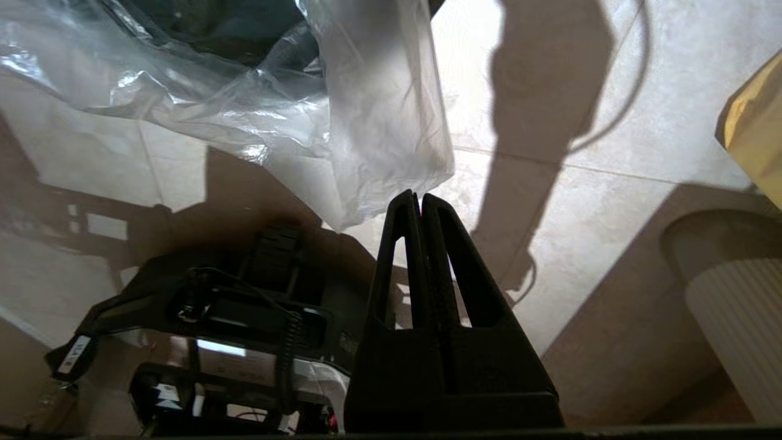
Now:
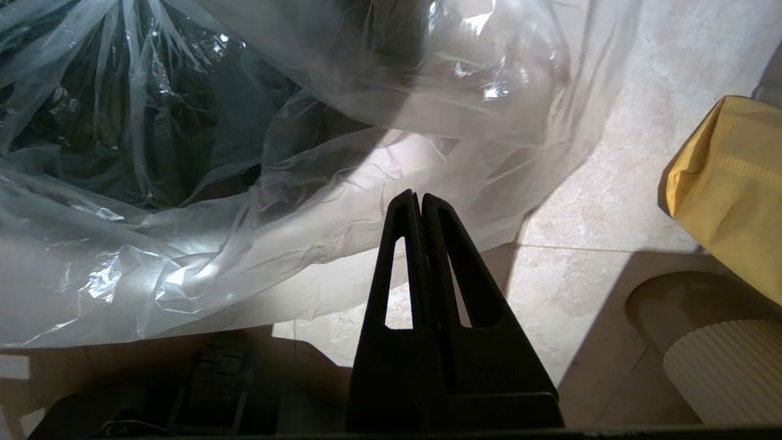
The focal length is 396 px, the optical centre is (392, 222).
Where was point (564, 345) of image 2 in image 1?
[592, 269]
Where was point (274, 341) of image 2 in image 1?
[322, 232]
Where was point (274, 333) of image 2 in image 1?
[323, 226]
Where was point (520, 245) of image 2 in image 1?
[562, 165]
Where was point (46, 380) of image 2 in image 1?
[138, 242]
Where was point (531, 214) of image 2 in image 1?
[577, 134]
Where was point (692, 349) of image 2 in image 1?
[717, 280]
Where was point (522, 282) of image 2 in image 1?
[559, 201]
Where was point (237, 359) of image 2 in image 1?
[292, 240]
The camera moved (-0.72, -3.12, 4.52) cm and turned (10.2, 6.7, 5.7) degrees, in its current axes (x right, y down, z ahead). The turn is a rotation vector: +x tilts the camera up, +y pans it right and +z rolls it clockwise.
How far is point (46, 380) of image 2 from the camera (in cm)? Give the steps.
Same point in image 1: (138, 242)
Lens distortion: small
With the camera's turn undone = (138, 242) rotated by (-10.2, -6.7, -5.7) degrees = (64, 350)
Disparity in y = 350 − 380 = -30 px
Pixels from centre = 350 − 222 = 128 px
Depth = (focal length × move down − pixels from centre × move ahead) ÷ disparity = (396 × (-3.12) − 128 × 4.52) ÷ (-30) = (-1235.52 − 578.56) ÷ (-30) = -1814.08 ÷ (-30) = 60.5 cm
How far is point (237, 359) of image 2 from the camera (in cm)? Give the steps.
Same point in image 1: (292, 240)
Lens distortion: small
With the camera's turn undone = (292, 240) rotated by (-10.2, -6.7, -5.7) degrees = (244, 327)
Disparity in y = 327 − 359 = -32 px
Pixels from centre = 327 − 222 = 105 px
Depth = (focal length × move down − pixels from centre × move ahead) ÷ disparity = (396 × (-3.12) − 105 × 4.52) ÷ (-32) = (-1235.52 − 474.6) ÷ (-32) = -1710.12 ÷ (-32) = 53.4 cm
